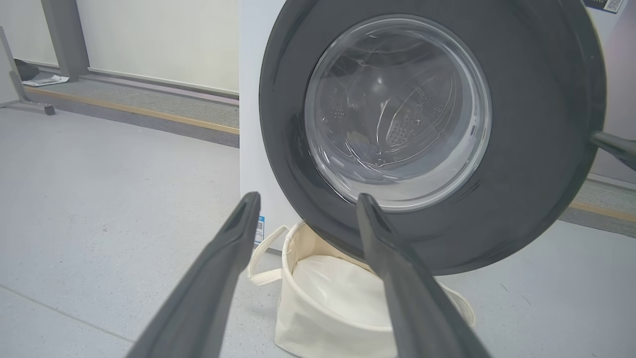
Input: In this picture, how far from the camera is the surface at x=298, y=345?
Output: About 45.1 cm.
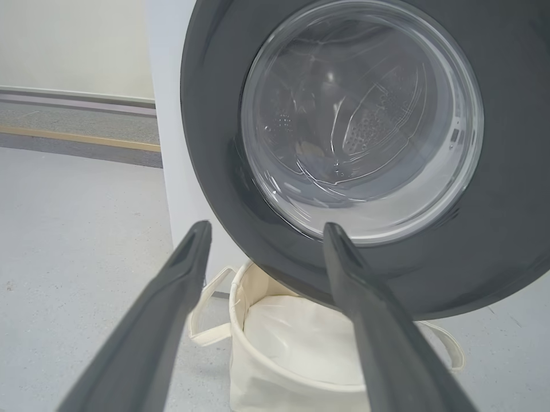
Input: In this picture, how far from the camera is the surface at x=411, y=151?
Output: About 44.7 cm.
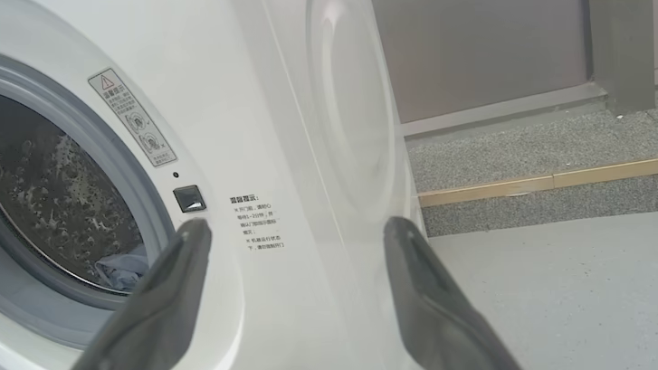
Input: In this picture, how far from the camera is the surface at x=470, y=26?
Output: About 108.5 cm.
